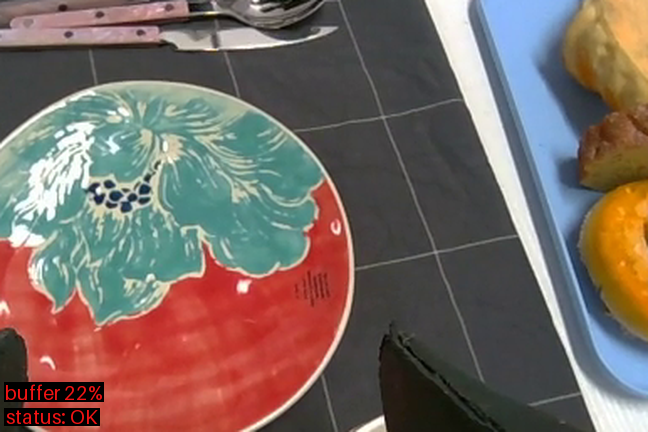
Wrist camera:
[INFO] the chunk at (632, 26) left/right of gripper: right
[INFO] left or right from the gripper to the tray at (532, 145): right
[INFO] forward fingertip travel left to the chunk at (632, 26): 28.3 cm
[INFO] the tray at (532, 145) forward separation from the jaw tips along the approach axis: 24.2 cm
